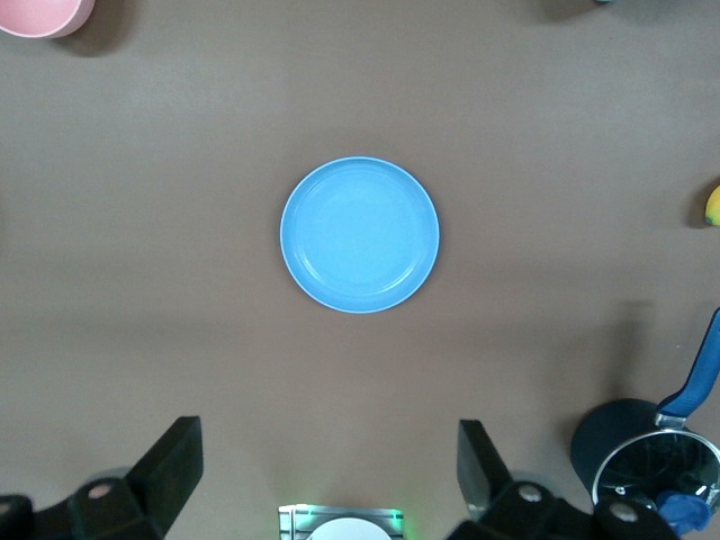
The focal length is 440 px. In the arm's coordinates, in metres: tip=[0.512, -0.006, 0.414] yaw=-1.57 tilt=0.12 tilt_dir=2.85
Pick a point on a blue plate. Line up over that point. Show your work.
Blue plate: pixel (360, 233)
Going straight down, the gripper lands at: (362, 244)
Error right in the image ≈ -0.003 m
Error up in the image ≈ 0.014 m
Image right, in the arm's axes = (cos(yaw), sin(yaw)) = (cos(-1.57), sin(-1.57)) = (0.001, -1.000)
Image up, in the arm's axes = (-sin(yaw), cos(yaw)) = (1.000, 0.001)
Move = error right × image right + error up × image up = -0.003 × (0.001, -1.000) + 0.014 × (1.000, 0.001) = (0.014, 0.003) m
New position = tip + move = (0.512, -0.006) + (0.014, 0.003) = (0.526, -0.003) m
Length of the move = √(0.014² + 0.003²) = 0.014 m
Lined up already (within 0.02 m)? 0.014 < 0.02, so yes
